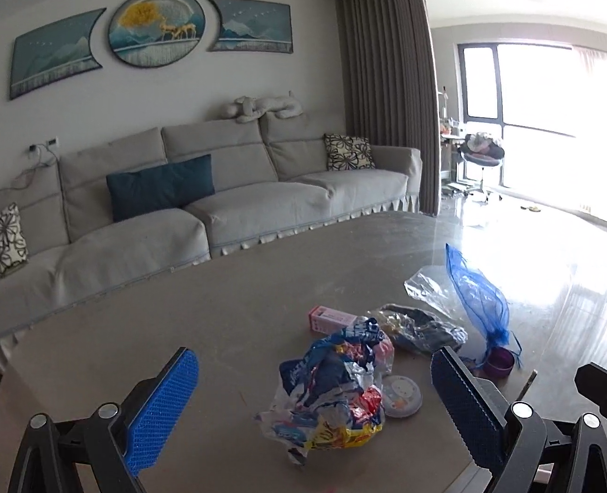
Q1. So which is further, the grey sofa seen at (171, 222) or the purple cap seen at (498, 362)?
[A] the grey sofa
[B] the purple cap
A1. [A] the grey sofa

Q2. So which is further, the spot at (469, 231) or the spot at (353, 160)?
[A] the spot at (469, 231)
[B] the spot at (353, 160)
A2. [B] the spot at (353, 160)

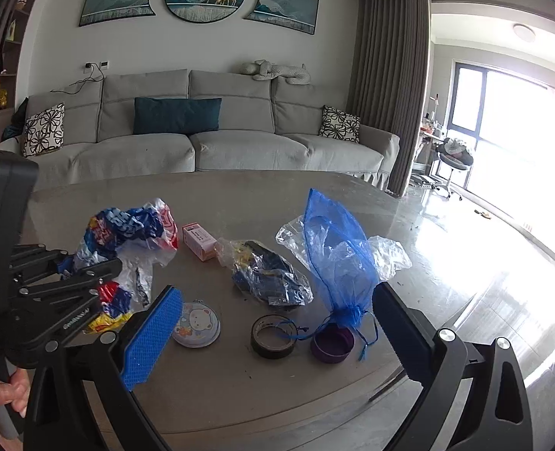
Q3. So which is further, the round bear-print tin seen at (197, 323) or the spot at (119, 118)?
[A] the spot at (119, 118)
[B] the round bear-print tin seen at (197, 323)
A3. [A] the spot at (119, 118)

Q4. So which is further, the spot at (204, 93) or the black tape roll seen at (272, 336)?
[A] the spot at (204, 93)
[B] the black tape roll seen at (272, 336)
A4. [A] the spot at (204, 93)

